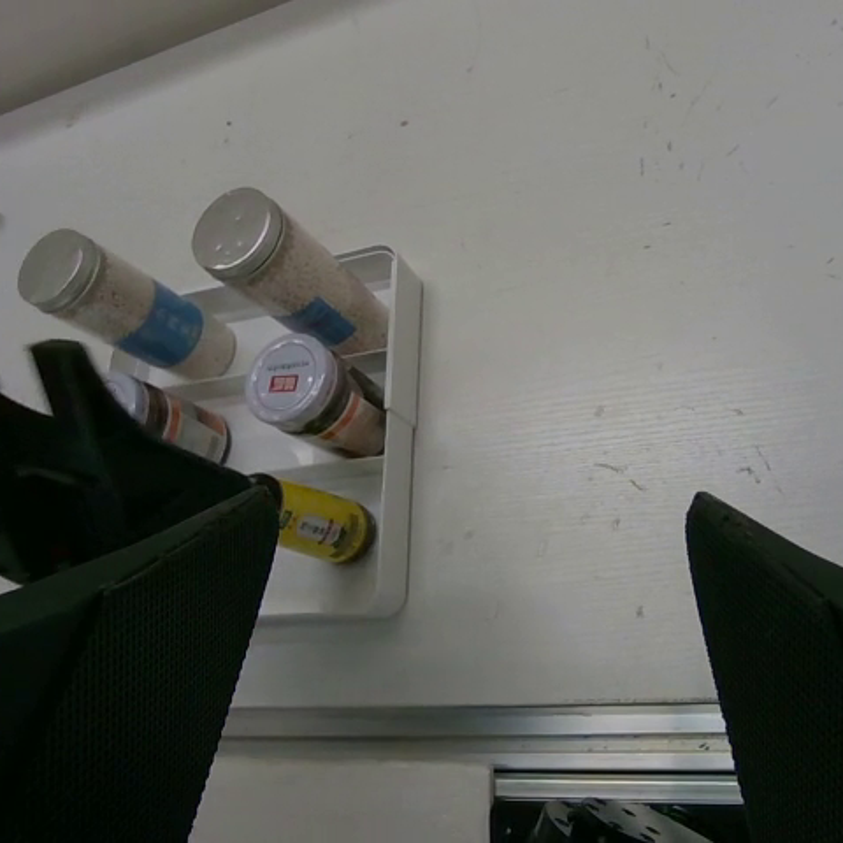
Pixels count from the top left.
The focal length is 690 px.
The true width of the blue-labelled jar near (x=72, y=280) is 5.4 centimetres.
The picture puts the white tray at a depth of 48.7 centimetres.
The blue-labelled jar near (x=72, y=280) sits 44.2 centimetres from the camera.
Going straight from the blue-labelled jar near (x=72, y=280) to the white tray near (x=306, y=587) covers 25.5 centimetres.
